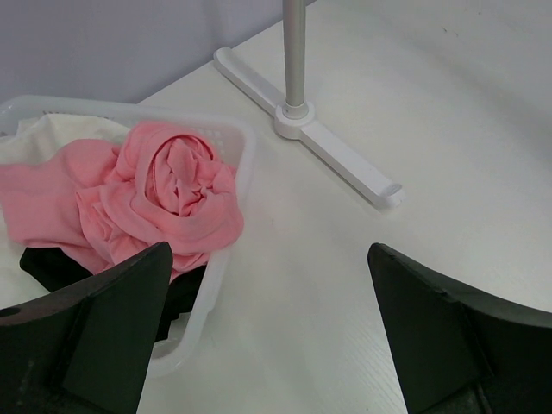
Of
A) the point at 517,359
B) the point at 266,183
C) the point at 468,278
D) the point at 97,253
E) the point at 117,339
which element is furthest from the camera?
the point at 266,183

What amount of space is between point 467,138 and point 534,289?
0.200 metres

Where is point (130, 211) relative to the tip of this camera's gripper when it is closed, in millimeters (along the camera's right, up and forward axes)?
(-126, 18, 143)

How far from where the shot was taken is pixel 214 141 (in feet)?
1.262

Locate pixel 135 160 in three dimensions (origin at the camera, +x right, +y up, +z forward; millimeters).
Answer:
(-138, 48, 326)

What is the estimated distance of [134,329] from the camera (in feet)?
0.357

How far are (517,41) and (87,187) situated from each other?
24.43 inches

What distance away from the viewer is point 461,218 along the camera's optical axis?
0.394 meters

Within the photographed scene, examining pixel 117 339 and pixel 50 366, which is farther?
pixel 117 339

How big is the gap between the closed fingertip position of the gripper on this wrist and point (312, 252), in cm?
25.5

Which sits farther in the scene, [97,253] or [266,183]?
[266,183]

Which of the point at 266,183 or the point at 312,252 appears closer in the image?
the point at 312,252

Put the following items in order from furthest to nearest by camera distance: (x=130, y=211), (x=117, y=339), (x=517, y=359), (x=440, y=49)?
(x=440, y=49)
(x=130, y=211)
(x=117, y=339)
(x=517, y=359)

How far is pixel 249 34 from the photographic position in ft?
1.892

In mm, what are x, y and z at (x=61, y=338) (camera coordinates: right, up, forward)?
(-47, -28, 72)

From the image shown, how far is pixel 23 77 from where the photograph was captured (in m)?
0.423

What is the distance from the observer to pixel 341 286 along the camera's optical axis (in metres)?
0.378

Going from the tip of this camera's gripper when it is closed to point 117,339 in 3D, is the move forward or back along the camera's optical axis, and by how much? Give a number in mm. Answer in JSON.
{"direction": "back", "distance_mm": 52}

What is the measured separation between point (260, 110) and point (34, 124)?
0.287 metres

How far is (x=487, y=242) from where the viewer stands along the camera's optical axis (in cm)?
37.9

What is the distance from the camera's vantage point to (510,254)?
0.370m

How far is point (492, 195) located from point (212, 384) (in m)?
0.387

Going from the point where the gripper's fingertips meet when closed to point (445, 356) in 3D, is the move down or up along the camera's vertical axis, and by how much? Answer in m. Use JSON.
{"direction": "down", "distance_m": 0.019}

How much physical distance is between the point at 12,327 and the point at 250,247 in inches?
13.92

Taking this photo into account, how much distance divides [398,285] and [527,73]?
20.61 inches

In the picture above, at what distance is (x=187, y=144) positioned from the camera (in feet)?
1.130

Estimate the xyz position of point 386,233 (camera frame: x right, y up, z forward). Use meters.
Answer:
(0.130, -0.027, 0.398)
